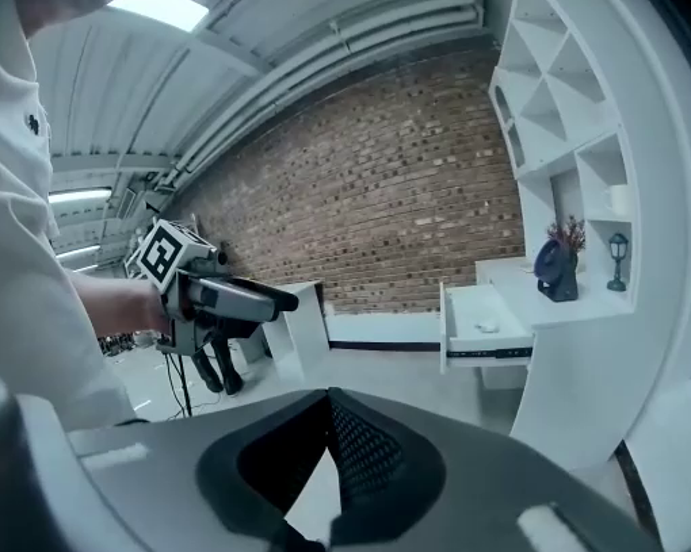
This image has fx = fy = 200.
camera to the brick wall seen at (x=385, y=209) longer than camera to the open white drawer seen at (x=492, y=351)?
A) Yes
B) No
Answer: A) Yes
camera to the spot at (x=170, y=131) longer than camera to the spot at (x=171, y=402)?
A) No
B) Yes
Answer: B) Yes
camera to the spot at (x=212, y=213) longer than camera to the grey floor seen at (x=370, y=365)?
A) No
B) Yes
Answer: B) Yes
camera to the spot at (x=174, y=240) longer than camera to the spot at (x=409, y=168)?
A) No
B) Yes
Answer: A) No
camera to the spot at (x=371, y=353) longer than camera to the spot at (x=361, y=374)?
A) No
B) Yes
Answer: B) Yes
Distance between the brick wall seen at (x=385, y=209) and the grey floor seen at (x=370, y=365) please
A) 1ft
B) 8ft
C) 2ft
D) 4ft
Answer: D) 4ft
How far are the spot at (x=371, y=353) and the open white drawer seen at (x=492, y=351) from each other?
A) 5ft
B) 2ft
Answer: A) 5ft
